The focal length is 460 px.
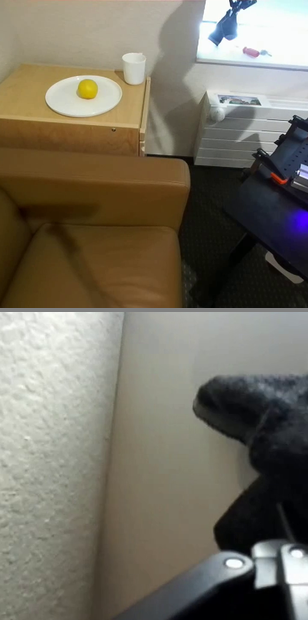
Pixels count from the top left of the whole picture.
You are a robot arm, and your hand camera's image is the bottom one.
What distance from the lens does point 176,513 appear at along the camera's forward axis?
320 mm

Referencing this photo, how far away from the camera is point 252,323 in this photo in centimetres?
32.3

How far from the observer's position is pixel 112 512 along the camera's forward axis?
33.5 cm

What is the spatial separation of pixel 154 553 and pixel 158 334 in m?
0.159

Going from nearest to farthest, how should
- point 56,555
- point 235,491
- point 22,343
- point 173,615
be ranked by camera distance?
point 173,615 → point 22,343 → point 56,555 → point 235,491

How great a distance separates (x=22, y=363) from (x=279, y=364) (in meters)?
0.169

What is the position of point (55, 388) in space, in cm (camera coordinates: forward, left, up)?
(26.8, 5.3, 4.3)

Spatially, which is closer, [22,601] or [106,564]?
[22,601]

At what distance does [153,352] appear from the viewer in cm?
34.1

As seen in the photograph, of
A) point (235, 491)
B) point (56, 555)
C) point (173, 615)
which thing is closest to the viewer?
point (173, 615)

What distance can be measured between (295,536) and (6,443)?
0.491ft

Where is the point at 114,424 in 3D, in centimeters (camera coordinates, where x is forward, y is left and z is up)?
(34.3, 2.8, 3.0)

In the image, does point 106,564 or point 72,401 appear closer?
point 72,401

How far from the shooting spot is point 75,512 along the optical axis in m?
0.299

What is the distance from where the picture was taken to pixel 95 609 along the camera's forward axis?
1.080ft

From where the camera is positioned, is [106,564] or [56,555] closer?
[56,555]

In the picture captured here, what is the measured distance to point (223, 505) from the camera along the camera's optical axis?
310mm

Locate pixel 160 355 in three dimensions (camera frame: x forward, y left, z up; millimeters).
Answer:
(340, -5, 81)

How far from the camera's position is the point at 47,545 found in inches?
10.66

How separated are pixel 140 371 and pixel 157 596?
256 mm

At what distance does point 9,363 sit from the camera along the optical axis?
229mm

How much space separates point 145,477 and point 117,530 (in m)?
0.042

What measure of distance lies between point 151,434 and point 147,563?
0.297ft
